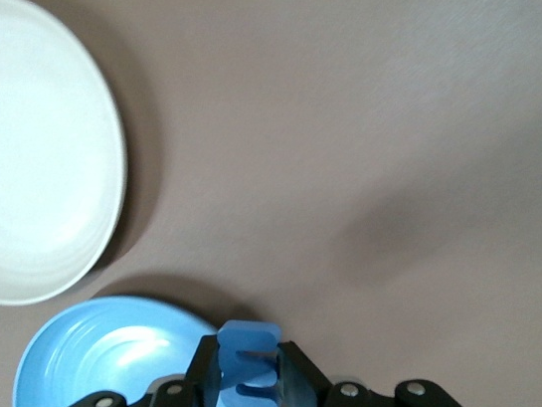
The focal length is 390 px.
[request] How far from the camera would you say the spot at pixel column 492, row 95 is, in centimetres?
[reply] That's 20.1 centimetres.
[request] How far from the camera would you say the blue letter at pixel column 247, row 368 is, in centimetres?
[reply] That's 14.1 centimetres.
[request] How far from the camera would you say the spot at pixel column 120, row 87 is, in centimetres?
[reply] That's 25.1 centimetres.
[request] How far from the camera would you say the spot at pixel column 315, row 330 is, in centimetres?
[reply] That's 24.1 centimetres.
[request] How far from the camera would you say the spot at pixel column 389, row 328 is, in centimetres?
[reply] That's 23.0 centimetres.
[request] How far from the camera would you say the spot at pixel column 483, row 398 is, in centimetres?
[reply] That's 22.1 centimetres.
